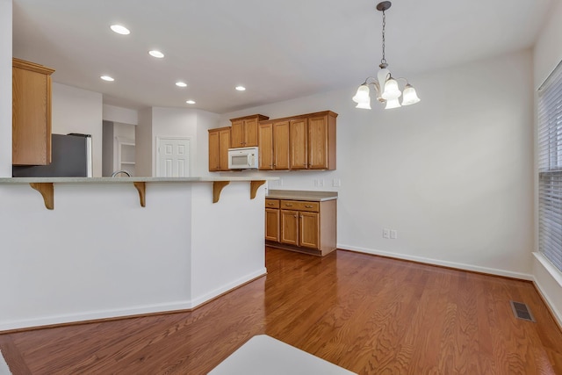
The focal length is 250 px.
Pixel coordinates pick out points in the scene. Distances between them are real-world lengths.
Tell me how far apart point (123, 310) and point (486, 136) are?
4.25 m

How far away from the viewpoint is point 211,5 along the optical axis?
85.3 inches

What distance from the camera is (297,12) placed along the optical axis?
2.23 m

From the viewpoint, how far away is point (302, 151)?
167 inches

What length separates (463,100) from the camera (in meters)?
3.20

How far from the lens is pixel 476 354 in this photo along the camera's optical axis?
1713 mm

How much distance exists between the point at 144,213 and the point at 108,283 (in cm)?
63

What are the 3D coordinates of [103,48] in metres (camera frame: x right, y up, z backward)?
(-2.02, 1.57, -2.89)

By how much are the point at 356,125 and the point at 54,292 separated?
4027mm

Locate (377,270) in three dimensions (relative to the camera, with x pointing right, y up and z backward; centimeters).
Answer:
(122, -106, -324)

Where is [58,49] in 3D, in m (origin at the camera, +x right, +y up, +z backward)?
(-2.53, 1.57, -2.90)

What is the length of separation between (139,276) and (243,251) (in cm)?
104

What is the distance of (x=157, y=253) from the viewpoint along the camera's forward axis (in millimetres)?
2221

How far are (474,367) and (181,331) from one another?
2003mm

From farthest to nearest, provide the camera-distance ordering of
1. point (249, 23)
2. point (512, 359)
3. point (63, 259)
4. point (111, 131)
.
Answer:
1. point (111, 131)
2. point (249, 23)
3. point (63, 259)
4. point (512, 359)

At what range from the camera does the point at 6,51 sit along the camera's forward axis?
2012 mm

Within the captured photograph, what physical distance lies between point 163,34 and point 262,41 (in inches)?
39.4

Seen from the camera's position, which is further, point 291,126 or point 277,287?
point 291,126

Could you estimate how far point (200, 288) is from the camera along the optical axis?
7.73 ft

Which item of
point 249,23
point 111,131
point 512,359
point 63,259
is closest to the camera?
point 512,359

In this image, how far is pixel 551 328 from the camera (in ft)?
6.57

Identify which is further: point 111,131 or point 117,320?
point 111,131

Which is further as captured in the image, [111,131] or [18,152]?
[111,131]
